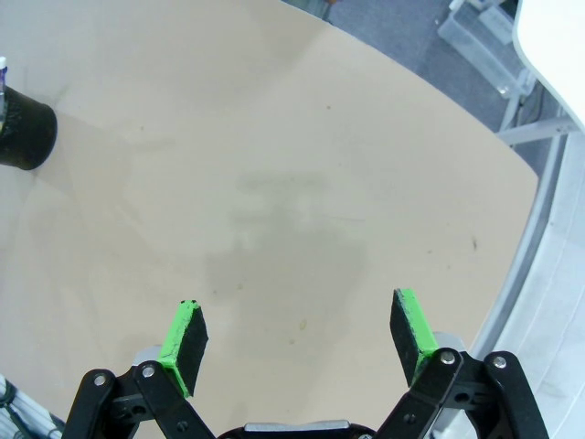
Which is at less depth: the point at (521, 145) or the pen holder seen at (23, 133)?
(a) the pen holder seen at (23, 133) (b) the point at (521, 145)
a
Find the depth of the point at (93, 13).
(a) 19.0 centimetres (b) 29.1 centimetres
b
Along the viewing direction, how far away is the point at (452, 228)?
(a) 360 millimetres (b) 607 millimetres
a
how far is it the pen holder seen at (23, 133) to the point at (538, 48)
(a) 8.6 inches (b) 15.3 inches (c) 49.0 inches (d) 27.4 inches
d
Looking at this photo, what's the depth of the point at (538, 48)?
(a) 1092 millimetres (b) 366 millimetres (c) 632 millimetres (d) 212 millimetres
b
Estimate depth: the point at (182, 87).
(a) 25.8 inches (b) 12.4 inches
b
